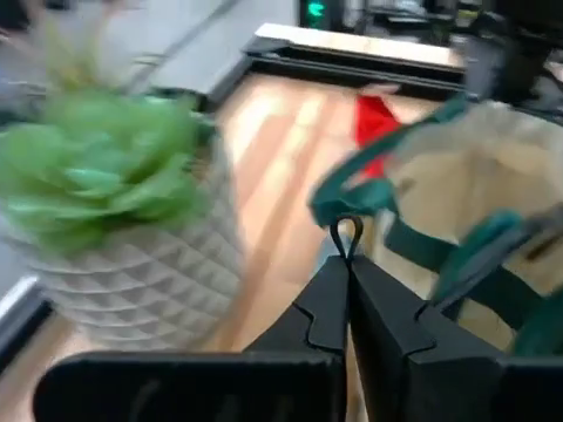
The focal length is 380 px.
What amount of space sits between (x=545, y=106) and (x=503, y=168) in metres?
0.286

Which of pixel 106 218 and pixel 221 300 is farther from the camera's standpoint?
pixel 221 300

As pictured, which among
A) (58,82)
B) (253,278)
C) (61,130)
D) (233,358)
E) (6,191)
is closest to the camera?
(233,358)

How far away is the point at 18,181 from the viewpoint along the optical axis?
0.173m

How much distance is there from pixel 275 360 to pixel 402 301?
0.046 metres

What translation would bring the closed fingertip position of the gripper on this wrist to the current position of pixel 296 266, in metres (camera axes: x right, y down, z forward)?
(-0.006, 0.027, 0.216)

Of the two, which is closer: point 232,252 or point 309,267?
point 232,252

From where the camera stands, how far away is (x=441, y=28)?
2.480 m

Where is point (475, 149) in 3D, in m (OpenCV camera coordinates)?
(0.132, -0.042, 0.248)

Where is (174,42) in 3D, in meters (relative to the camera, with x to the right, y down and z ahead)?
(-0.780, -1.235, 2.852)

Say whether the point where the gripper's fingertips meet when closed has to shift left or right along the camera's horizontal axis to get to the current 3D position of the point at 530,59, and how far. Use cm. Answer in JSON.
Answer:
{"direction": "right", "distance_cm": 28.6}

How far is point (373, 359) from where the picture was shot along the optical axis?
0.076 m

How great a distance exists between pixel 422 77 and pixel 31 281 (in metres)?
0.528

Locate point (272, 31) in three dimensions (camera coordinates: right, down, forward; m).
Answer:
(-0.015, -0.323, 0.685)

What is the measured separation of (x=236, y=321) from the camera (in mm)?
290

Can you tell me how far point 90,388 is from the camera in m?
0.036

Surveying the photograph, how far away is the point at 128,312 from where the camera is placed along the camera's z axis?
0.222 metres

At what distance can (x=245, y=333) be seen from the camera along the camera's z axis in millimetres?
283

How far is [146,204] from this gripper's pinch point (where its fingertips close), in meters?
0.105

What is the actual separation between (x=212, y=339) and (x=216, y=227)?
0.339 feet

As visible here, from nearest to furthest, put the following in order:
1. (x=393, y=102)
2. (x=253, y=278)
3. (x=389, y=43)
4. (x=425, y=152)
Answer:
1. (x=425, y=152)
2. (x=253, y=278)
3. (x=393, y=102)
4. (x=389, y=43)

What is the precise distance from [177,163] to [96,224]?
0.150 ft

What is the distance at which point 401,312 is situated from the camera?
0.069 meters

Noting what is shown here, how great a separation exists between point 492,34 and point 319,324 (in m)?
0.555

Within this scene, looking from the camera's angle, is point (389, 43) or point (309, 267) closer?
point (309, 267)

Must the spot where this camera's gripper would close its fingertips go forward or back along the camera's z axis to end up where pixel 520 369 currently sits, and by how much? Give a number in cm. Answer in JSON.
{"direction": "back", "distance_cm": 7.5}

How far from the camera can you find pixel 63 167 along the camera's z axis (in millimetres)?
180
